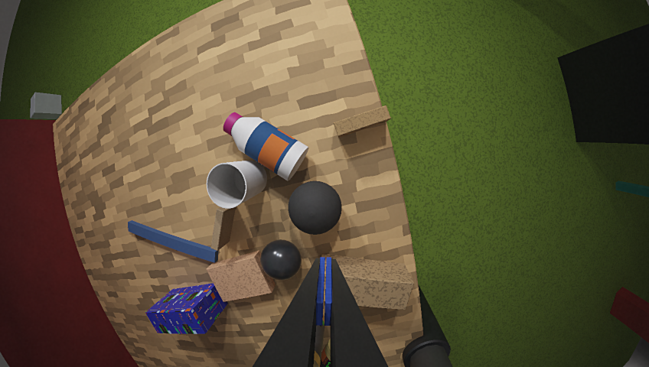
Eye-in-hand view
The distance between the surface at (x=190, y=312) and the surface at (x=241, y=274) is 9.7 cm.
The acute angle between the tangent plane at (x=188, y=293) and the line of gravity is 0°.
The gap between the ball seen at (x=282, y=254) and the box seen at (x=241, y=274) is 0.9 cm.
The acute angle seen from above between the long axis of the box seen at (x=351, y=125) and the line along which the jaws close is 21°.
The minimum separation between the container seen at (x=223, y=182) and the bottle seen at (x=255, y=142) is 0.6 cm.
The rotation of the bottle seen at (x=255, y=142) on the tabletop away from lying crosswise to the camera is 32°.
